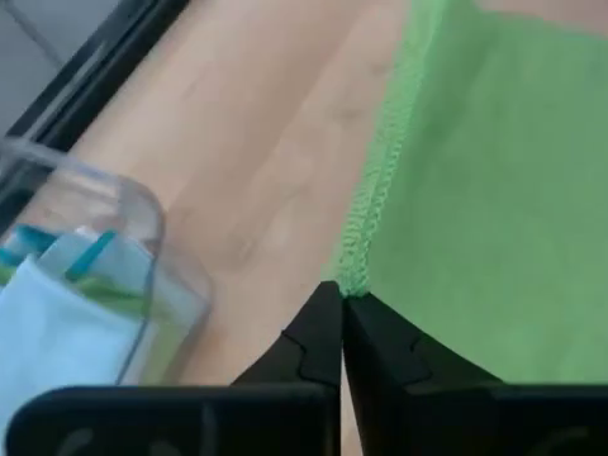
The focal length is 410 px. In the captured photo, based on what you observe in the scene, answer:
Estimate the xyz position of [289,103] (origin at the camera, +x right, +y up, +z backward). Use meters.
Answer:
(-0.012, 0.101, -0.332)

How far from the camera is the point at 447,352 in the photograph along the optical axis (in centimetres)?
6.7

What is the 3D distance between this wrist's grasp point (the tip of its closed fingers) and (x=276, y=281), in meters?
0.173

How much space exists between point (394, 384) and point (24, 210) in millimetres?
355

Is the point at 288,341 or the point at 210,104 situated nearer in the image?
the point at 288,341

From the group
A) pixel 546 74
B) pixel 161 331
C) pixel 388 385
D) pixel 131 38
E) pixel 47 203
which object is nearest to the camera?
pixel 388 385

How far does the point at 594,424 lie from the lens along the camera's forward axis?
0.036 m

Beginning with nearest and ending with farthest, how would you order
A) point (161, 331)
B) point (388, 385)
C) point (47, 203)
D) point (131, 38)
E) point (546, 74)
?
1. point (388, 385)
2. point (161, 331)
3. point (546, 74)
4. point (47, 203)
5. point (131, 38)

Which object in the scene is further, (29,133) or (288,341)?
(29,133)

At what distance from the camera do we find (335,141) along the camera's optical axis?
0.314m

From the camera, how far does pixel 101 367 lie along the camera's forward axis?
19.4 cm

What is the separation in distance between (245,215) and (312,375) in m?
0.246

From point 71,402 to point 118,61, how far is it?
15.15 inches

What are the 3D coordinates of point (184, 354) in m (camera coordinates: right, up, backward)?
(-0.076, -0.080, -0.260)

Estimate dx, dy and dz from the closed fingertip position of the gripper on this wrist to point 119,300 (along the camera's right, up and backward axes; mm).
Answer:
(-116, -22, -125)

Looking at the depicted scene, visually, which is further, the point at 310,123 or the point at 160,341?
the point at 310,123

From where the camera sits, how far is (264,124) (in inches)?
12.88

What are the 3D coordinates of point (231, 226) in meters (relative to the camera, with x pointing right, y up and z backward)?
(-0.053, 0.001, -0.299)

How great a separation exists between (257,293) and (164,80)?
0.692ft

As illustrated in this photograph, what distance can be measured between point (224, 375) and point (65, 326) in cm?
10.0

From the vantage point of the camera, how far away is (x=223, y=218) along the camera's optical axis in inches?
11.89

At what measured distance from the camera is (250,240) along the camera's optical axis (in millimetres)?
293

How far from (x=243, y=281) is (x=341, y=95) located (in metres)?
0.166

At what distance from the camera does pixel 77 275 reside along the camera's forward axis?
0.257m

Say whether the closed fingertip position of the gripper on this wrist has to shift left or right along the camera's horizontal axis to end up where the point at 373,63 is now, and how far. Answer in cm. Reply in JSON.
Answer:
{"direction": "right", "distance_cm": 4.6}

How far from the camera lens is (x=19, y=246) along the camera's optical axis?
27.3cm

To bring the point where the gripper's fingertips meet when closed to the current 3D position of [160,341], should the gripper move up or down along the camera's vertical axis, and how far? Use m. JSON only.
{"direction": "down", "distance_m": 0.042}
